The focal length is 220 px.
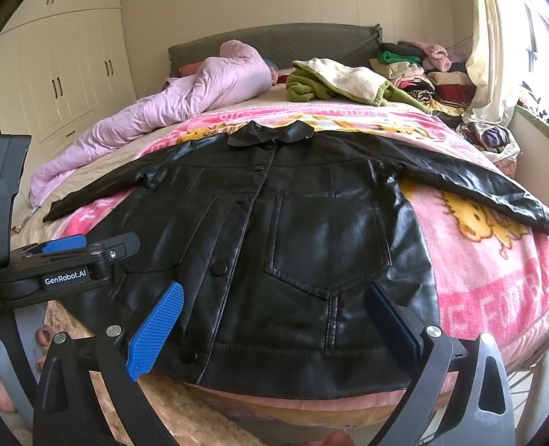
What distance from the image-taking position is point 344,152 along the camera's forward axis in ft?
1.250

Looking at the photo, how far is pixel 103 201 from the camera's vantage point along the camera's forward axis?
14.84 inches

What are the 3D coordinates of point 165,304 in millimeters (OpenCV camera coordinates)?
(-50, 37, 89)

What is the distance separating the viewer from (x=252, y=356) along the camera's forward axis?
15.9 cm

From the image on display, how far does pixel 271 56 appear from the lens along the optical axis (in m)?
1.662

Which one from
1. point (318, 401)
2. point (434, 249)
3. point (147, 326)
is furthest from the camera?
point (434, 249)

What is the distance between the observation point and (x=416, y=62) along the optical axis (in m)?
1.132

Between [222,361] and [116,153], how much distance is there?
977mm

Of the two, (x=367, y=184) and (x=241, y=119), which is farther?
(x=241, y=119)

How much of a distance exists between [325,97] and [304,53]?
1162mm

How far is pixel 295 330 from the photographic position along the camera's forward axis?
17.1 cm

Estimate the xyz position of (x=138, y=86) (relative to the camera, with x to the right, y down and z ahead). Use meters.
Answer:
(-1.790, -1.796, 2.130)

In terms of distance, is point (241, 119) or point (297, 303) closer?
point (297, 303)

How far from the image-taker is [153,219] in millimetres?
286

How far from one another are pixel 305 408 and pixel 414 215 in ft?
0.783

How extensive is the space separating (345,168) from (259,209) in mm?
171

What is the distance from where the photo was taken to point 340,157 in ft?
1.232
